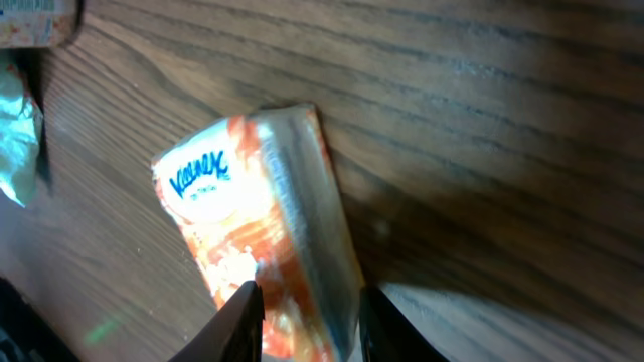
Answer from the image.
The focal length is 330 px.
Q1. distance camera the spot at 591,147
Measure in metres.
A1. 0.065m

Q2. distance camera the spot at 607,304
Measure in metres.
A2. 0.073m

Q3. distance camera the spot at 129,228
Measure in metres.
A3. 0.182m

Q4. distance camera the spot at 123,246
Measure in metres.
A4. 0.194m

